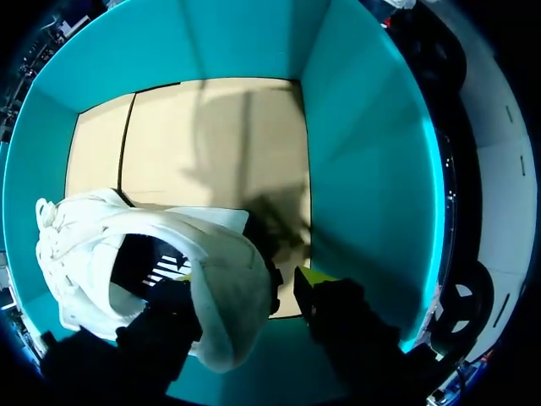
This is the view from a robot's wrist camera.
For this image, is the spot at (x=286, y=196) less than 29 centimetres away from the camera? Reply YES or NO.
YES
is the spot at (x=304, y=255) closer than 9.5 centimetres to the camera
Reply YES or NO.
NO
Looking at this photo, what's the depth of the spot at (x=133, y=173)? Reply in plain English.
About 15.9 centimetres from the camera.
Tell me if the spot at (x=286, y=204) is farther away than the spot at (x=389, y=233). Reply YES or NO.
YES
